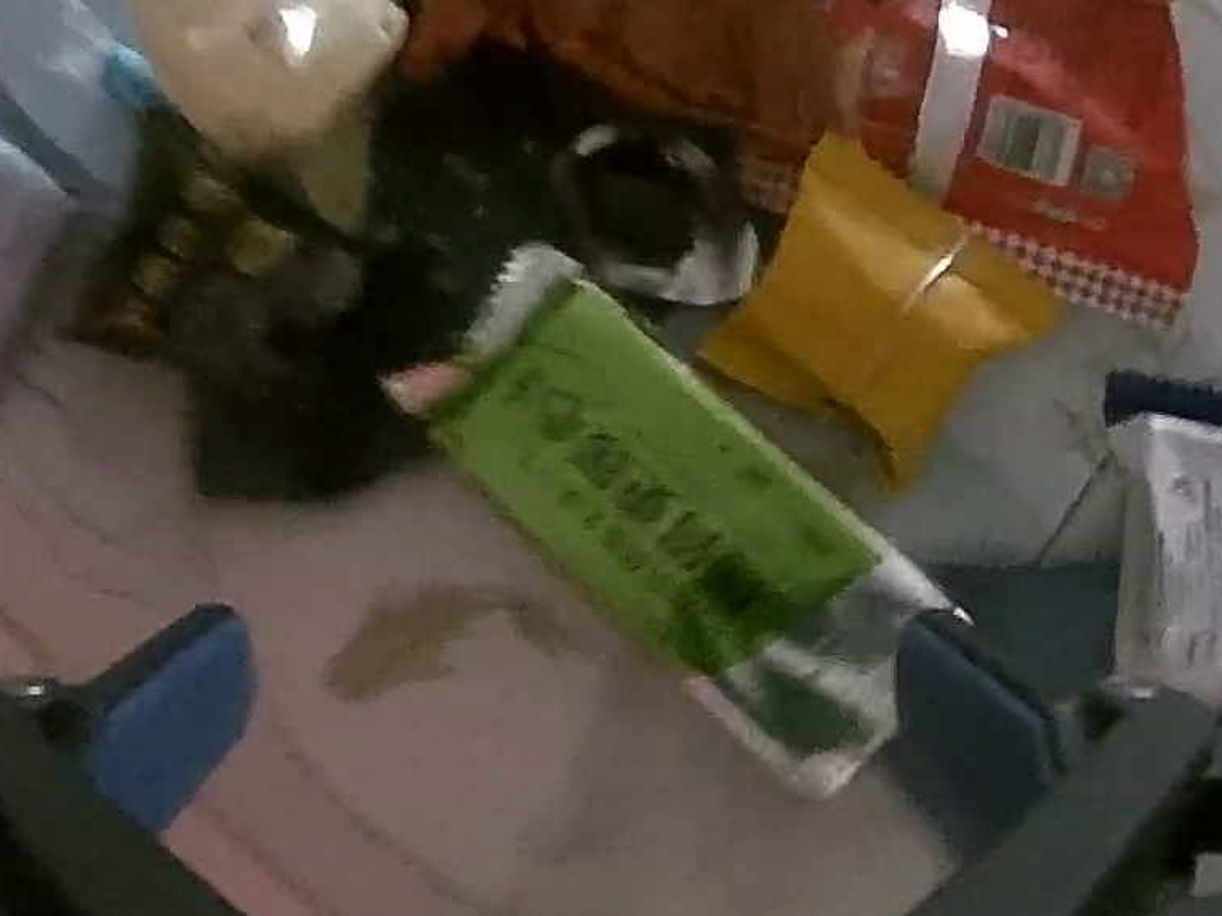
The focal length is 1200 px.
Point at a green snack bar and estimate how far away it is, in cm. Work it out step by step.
Position in the image: (716, 554)
Opposite edges: (599, 609), (757, 435)
Apparent size = √((757 − 599)² + (609 − 435)²) = 235 px
Physical size ≈ 4.5 cm
Depth = focal length × physical size / apparent size = 1200 × 4.5 / 235 = 23.0 cm
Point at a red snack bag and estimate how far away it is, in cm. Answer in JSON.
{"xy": [1009, 69], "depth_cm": 23.1}
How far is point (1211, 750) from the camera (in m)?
0.080
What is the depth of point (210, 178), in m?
0.241
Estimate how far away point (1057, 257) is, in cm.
23.6
